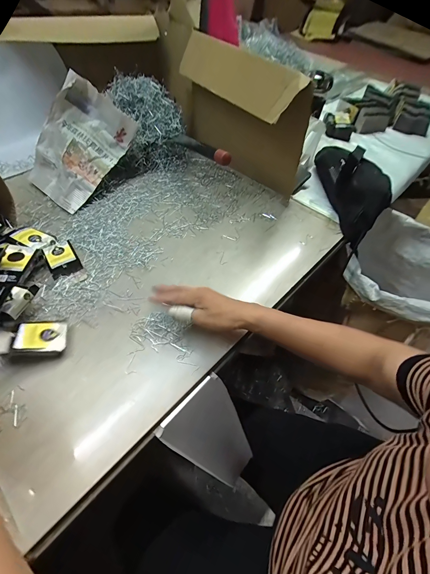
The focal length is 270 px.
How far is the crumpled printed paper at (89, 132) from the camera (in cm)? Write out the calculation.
Opposite edges: (108, 95), (38, 189)
True span ≈ 26.7 cm
Span in the image = √((108 - 38)² + (189 - 95)²) = 117 px
Depth = focal length × true span / span in the image = 270 × 26.7 / 117 = 61.6 cm
